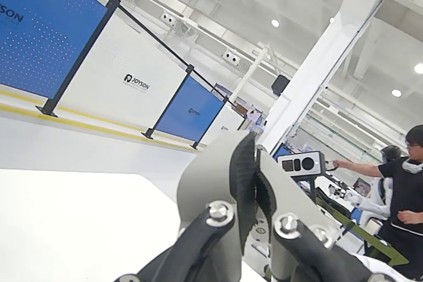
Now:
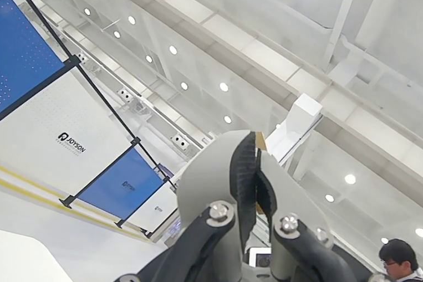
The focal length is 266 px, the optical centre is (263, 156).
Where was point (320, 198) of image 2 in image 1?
[386, 94]
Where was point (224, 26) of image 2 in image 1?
out of view
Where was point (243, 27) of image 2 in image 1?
out of view
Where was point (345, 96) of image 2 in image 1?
out of view
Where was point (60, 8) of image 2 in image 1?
out of view
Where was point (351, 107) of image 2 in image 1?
out of view
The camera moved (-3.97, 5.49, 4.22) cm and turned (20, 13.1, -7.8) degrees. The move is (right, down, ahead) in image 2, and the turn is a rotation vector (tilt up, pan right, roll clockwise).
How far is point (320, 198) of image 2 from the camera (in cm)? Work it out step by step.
Match in image 1: (386, 94)
Lens distortion: small
Corrected for the turn = (386, 94) rotated by (-20, -13.1, 7.8) degrees = (318, 201)
Parallax in y = 201 - 198 = 3 px, too small to triangulate
Depth by eye ≈ 612.2 cm
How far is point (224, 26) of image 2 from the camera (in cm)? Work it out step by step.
Match in image 1: out of view, so can't triangulate
Depth by eye ≈ 513.9 cm
